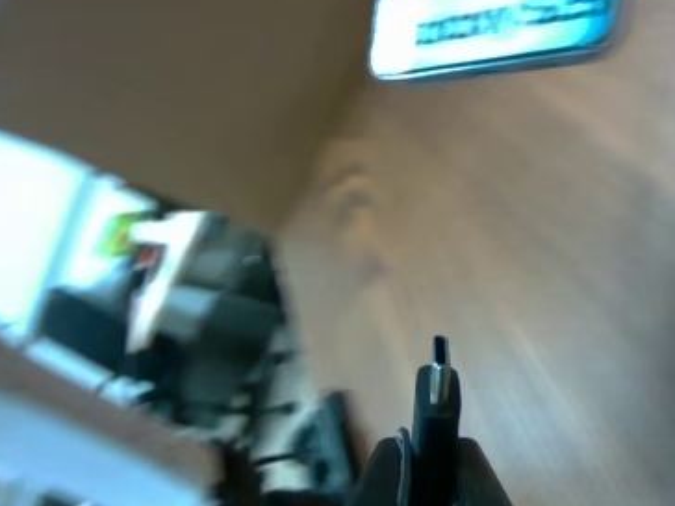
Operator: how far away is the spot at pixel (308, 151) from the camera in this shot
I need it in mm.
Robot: ~925 mm
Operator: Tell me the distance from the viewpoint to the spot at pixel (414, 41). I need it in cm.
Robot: ~16.4 cm
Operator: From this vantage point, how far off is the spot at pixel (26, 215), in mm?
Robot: ~2833 mm
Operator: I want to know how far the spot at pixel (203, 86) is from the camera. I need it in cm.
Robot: ~84.3 cm
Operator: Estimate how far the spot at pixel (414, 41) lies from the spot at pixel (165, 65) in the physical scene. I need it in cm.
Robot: ~72.0 cm
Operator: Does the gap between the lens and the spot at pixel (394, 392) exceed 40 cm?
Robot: yes
